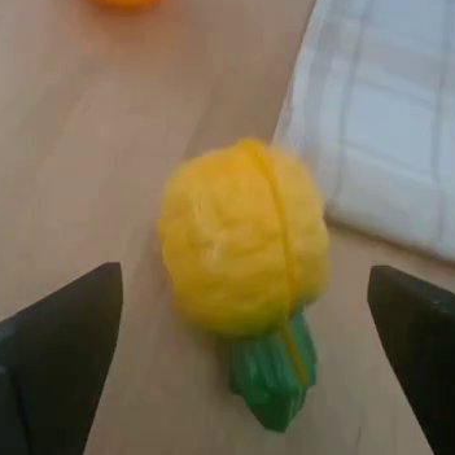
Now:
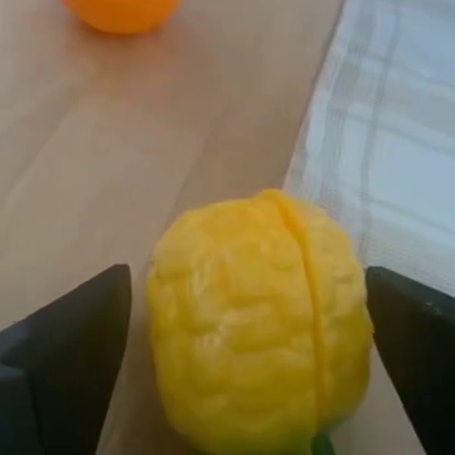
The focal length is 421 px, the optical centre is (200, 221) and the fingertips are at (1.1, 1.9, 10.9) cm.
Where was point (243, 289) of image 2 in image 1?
[230, 215]
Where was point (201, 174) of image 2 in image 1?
[204, 131]
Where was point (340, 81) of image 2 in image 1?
[322, 40]
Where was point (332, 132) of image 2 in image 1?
[315, 87]
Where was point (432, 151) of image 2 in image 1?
[401, 99]
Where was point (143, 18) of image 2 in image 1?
out of view
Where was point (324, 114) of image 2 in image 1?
[308, 72]
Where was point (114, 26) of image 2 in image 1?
[119, 0]
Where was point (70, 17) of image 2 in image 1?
out of view
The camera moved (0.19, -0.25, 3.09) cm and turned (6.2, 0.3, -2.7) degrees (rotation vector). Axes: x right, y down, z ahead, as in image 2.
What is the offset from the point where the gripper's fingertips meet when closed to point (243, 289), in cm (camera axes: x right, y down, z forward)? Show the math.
Match in image 1: (230, 215)
Lens distortion: small
Without the rotation = (230, 215) rotated by (-6.2, -0.3, 2.7) degrees = (227, 262)
Parallax in y = 262 - 289 = -27 px
Pixels from centre = 262 - 221 = 41 px
Depth = (focal length * move down - pixels from centre * move ahead) / parallax = (421 * (-0.25) - 41 * 3.09) / (-27) = (-105.25 - 126.69) / (-27) = -231.94 / (-27) = 8.6 cm
Right of the camera = (x - centre x) * depth / focal length = (243 - 200) * 8.6 / 421 = 0.9 cm
Down from the camera = (y - centre y) * depth / focal length = (289 - 221) * 8.6 / 421 = 1.4 cm
From the fingertips = (right, down, depth) - fingertips = (0.9, 1.4, 8.6) - (1.1, 1.9, 10.9) = (-0.2, -0.5, -2.3) cm
Between the fingers? maybe
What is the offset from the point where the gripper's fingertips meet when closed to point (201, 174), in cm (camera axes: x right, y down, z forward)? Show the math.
Match in image 1: (204, 131)
Lens distortion: small
Without the rotation = (204, 131) rotated by (-6.2, -0.3, 2.7) degrees = (205, 178)
Parallax in x = 205 - 201 = 4 px, too small to triangulate
Estimated depth: about 14.3 cm
Right of the camera = (x - centre x) * depth / focal length = (201 - 200) * 14.3 / 421 = 0.0 cm
Down from the camera = (y - centre y) * depth / focal length = (174 - 221) * 14.3 / 421 = -1.6 cm
From the fingertips = (right, down, depth) - fingertips = (0.0, -1.6, 14.3) - (1.1, 1.9, 10.9) = (-1.1, -3.5, 3.4) cm
Between the fingers? no
